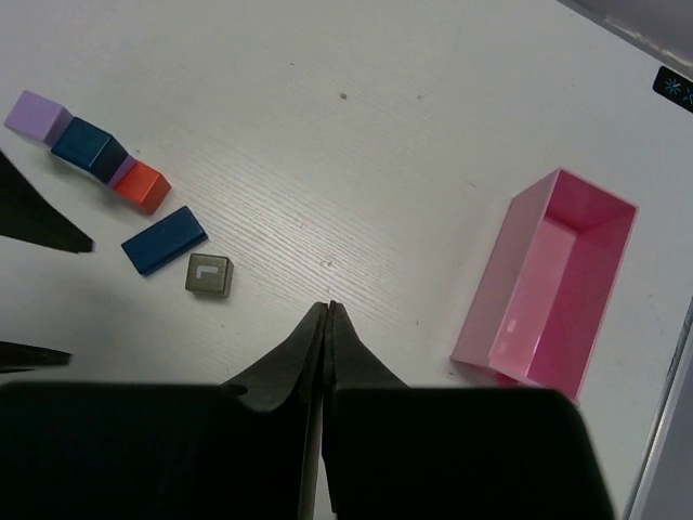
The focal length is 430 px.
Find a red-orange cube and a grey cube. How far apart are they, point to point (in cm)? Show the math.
Red-orange cube: at (142, 187), depth ≈ 32.6 cm
Grey cube: at (208, 274), depth ≈ 32.3 cm
Offset across the image ≈ 8.5 cm
Depth offset = 32.6 − 32.3 = 0.3 cm
Distance = √(offset across the image² + depth offset²) = √(8.5² + 0.3²) = 8.5 cm
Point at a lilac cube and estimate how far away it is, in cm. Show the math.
Pixel: (38, 115)
Edge pixels: (29, 139), (49, 99)
Size in pixels = √((49 − 29)² + (139 − 99)²) = 45 px
Physical size ≈ 3.1 cm
Depth = focal length × physical size / size in pixels = 430 × 3.1 / 45 = 29.6 cm
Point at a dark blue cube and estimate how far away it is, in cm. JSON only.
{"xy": [88, 146], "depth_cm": 28.1}
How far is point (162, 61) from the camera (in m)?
0.38
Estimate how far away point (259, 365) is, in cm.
9.1
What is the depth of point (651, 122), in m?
0.44
